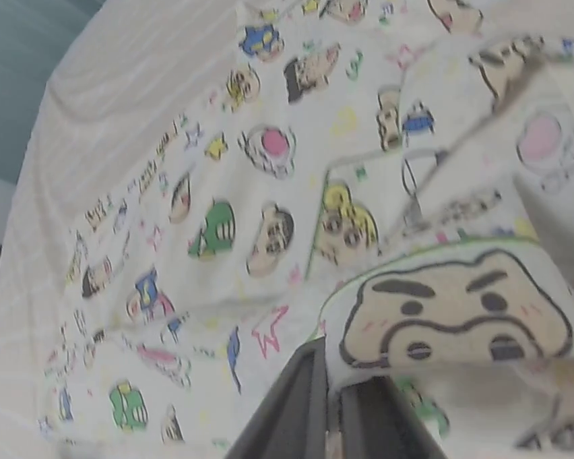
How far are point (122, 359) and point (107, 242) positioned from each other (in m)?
0.165

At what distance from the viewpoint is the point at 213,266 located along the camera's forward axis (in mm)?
265

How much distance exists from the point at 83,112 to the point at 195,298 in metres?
0.615

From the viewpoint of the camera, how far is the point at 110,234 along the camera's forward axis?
0.405m

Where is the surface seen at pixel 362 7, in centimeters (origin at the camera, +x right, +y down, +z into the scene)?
(5.5, -16.4, 22.2)

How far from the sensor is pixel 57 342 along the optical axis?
1.490ft

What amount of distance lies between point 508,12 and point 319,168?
0.162 metres

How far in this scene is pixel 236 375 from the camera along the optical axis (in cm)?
21.0

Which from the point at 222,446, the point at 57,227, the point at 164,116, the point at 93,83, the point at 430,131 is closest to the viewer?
the point at 430,131

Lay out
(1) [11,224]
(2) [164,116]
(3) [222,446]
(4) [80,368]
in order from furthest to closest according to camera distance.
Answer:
(1) [11,224] > (2) [164,116] > (4) [80,368] > (3) [222,446]

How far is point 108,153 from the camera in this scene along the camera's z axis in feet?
1.612

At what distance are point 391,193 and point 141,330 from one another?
0.754ft

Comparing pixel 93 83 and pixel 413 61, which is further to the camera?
pixel 93 83

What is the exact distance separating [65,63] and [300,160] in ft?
4.374

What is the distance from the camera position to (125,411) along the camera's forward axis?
11.07 inches

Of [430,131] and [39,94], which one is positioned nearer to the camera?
[430,131]

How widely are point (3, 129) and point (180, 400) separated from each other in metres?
2.271

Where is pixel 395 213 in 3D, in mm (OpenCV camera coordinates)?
(59, -8, 186)

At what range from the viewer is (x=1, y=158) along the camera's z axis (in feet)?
6.222

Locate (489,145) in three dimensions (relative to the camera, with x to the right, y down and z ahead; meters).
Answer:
(0.105, -0.041, 0.158)

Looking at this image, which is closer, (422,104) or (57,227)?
(422,104)

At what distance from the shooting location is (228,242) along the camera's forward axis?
0.869 ft

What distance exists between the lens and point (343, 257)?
0.636 ft
